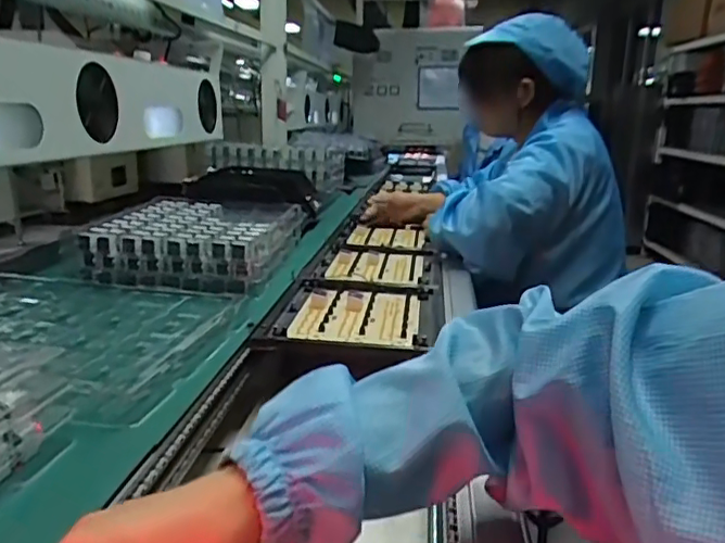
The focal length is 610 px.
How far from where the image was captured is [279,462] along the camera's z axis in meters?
0.294

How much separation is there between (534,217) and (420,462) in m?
0.843

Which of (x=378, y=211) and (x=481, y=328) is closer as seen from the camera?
(x=481, y=328)

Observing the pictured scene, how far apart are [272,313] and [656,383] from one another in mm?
584

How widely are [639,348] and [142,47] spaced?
43.99 inches

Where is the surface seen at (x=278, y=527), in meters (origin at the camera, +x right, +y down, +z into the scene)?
(-0.039, 0.119, 0.283)

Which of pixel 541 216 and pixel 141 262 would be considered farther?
pixel 541 216

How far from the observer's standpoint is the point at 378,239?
4.393ft

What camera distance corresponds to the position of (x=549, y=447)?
0.333 metres

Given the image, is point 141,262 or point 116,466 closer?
point 116,466

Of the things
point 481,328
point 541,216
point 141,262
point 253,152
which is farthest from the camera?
point 253,152

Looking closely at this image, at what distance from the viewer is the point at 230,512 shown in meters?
0.280

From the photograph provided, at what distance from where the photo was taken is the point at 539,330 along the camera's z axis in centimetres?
33.5

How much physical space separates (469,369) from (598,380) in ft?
0.232

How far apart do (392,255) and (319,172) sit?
50.3cm

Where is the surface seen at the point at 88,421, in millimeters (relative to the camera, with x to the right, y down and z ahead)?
(-231, 127, 512)

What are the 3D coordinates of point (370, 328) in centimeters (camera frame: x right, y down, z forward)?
(1.1, 7.5, 80.3)

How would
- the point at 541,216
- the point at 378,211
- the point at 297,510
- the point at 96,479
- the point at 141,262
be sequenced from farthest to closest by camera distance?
the point at 378,211
the point at 541,216
the point at 141,262
the point at 96,479
the point at 297,510

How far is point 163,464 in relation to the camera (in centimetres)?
49.2

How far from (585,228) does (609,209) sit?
0.067m

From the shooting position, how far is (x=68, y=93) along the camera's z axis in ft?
2.799

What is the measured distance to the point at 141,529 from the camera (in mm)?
269

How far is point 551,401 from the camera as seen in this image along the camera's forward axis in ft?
1.038
